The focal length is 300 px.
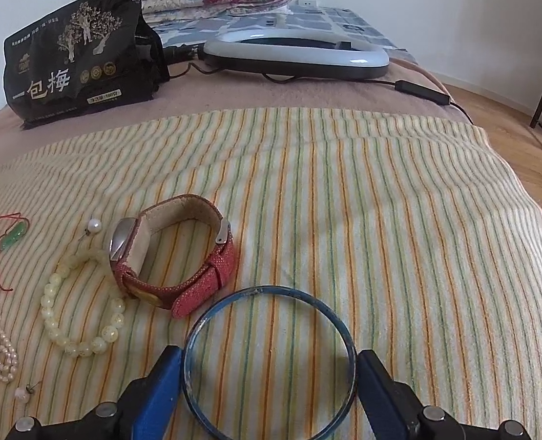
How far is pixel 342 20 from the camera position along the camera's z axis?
82.3 centimetres

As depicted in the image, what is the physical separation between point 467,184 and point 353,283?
0.127 metres

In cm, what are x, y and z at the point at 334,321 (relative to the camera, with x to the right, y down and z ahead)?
(2.7, 4.2, 11.9)

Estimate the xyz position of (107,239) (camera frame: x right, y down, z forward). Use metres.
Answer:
(-0.095, 0.008, 0.156)

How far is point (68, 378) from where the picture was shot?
101mm

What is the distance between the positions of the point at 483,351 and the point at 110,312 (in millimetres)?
182

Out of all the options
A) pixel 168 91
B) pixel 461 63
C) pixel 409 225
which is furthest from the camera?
pixel 461 63

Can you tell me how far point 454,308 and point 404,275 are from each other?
0.032 m

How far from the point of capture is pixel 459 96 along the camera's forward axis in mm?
1239

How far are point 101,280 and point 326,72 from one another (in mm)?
291

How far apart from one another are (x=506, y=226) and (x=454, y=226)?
49mm

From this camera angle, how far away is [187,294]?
0.374ft

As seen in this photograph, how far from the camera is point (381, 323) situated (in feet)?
0.394

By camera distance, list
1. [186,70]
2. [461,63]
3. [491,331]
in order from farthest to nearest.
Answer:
[461,63] → [186,70] → [491,331]

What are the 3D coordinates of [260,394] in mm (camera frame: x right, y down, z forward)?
(-4, 66, 101)

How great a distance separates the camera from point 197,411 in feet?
0.305

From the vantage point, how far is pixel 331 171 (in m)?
0.187

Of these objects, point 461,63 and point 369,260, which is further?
point 461,63

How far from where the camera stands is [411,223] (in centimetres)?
15.7

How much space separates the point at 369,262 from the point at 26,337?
7.36 inches

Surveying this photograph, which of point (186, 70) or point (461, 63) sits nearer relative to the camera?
point (186, 70)

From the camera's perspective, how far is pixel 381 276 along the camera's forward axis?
13.6 centimetres

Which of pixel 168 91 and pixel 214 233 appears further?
pixel 168 91
